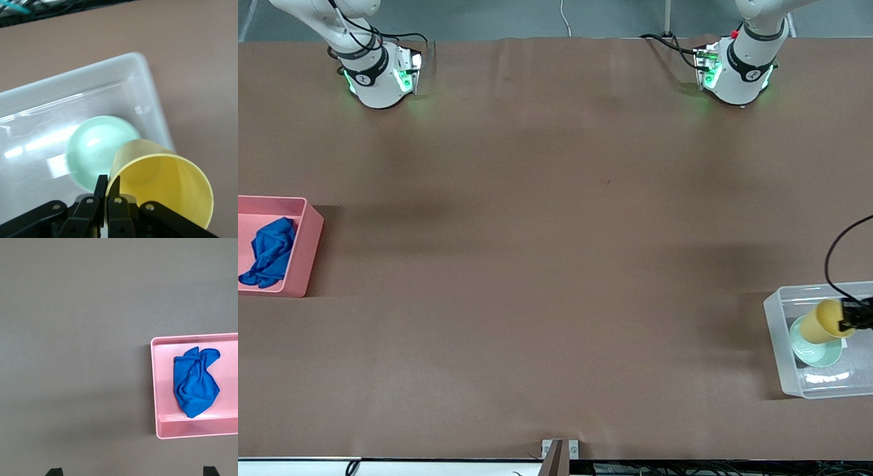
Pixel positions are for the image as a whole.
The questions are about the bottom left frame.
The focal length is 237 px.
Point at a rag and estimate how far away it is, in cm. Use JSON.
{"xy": [195, 381], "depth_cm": 62.0}
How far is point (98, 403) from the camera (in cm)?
65.5
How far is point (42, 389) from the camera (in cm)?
65.0
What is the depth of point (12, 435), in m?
0.672
